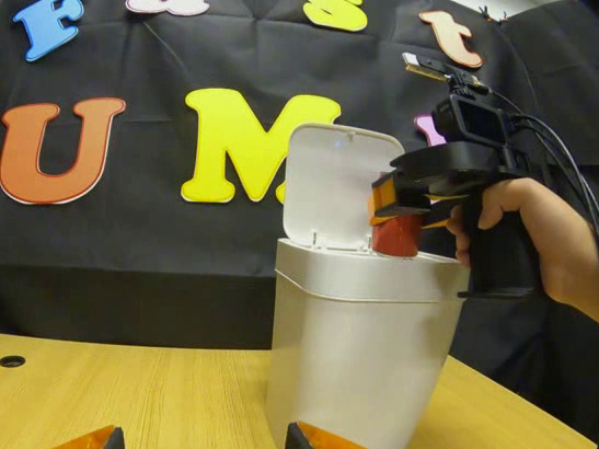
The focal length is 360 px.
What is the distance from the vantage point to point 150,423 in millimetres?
344

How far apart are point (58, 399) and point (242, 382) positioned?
297 mm

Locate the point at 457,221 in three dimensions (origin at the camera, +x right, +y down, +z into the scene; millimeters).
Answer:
(143, -9, 295)

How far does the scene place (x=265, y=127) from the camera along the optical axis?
72.6 centimetres

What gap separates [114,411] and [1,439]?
0.166m

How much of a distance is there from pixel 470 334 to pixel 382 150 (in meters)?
0.588

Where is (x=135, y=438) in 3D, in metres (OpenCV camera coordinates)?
(-0.180, 0.281, 0.301)

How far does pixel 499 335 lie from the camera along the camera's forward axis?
0.778 m

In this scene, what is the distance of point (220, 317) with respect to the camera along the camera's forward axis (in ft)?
2.110

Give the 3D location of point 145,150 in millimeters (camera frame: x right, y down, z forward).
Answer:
(-293, -179, 639)

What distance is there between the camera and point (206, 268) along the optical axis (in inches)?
25.37

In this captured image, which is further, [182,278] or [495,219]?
[182,278]

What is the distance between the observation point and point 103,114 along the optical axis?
61.8 centimetres

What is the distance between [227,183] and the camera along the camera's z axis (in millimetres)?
683

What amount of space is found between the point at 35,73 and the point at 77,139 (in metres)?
0.245

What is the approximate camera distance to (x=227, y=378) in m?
0.520

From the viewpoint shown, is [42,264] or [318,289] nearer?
[318,289]

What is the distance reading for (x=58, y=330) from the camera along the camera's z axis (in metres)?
0.553

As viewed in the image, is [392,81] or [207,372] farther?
[392,81]

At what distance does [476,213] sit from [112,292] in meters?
0.617

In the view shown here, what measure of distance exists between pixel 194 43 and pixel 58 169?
1.459ft

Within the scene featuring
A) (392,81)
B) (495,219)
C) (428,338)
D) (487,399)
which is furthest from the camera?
(392,81)

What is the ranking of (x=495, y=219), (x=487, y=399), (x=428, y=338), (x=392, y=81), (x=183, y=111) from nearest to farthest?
(x=495, y=219), (x=428, y=338), (x=487, y=399), (x=183, y=111), (x=392, y=81)
